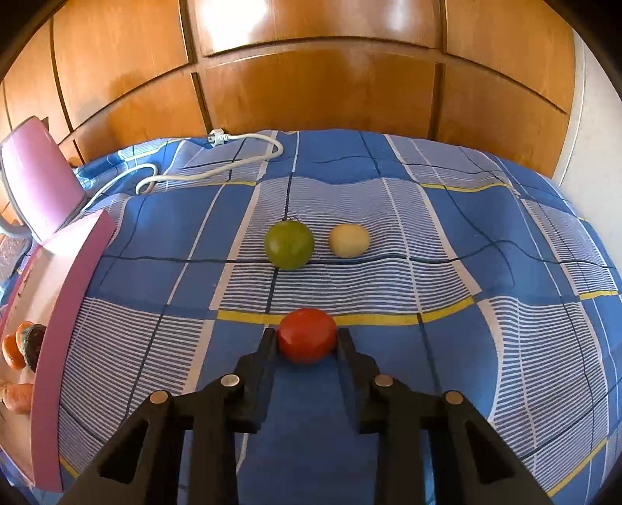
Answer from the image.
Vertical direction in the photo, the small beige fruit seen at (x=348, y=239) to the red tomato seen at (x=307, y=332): down.
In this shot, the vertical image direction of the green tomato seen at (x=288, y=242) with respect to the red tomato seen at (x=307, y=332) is up.
